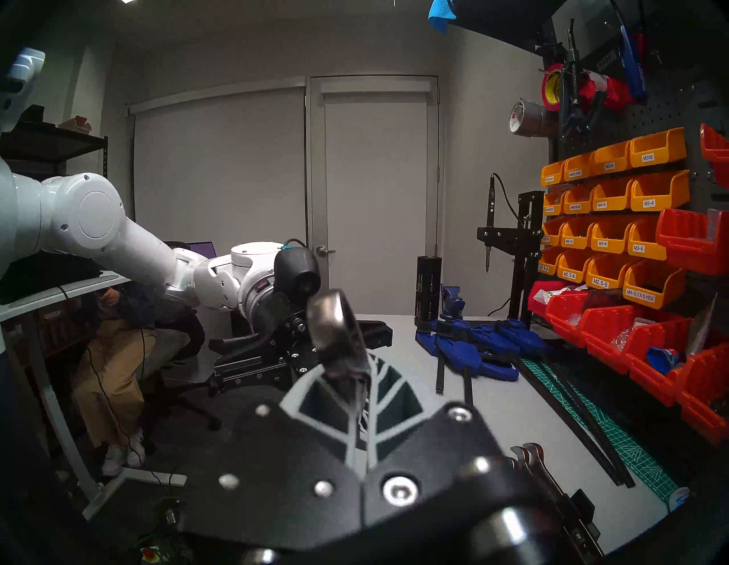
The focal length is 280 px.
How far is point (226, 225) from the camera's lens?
2393 mm

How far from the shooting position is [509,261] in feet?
3.855

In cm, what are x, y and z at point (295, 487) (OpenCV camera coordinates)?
(-1.3, 4.1, 5.0)

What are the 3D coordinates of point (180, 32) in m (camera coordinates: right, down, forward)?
(-1.654, -2.291, 1.974)

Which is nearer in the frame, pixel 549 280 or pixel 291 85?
pixel 549 280

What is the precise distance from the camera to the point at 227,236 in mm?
2411

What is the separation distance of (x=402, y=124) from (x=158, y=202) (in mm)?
2314

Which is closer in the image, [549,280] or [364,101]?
[549,280]

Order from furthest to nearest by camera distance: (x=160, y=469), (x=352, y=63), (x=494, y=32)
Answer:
(x=352, y=63)
(x=160, y=469)
(x=494, y=32)

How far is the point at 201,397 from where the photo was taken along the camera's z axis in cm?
181.7

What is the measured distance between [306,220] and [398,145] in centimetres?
97.9

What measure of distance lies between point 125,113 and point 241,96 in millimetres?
1251

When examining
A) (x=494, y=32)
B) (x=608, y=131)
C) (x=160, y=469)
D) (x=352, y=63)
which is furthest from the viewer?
(x=352, y=63)

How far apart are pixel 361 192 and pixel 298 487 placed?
236.5cm

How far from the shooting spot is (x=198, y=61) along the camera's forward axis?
212.6 centimetres

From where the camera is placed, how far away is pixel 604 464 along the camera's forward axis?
0.262 m

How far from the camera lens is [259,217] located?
237.4 centimetres

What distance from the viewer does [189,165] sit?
231.4cm

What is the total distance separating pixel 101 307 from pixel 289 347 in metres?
1.631

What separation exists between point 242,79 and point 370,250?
185.7 cm

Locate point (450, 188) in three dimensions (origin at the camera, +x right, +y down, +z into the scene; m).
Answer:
(0.678, -0.685, 2.020)

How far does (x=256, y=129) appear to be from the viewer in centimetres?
224.2

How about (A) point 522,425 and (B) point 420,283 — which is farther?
(B) point 420,283
